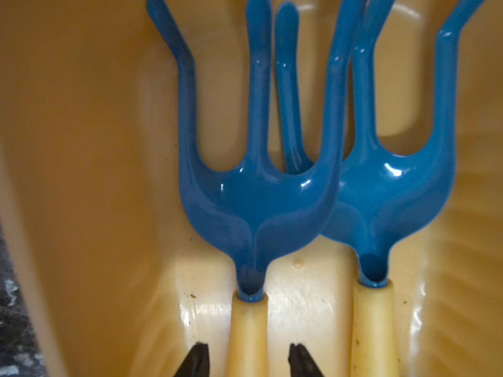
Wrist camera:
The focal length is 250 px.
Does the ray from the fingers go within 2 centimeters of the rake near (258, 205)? no
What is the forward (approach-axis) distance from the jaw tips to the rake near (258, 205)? roughly 3.9 centimeters
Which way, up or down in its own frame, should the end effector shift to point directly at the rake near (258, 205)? up
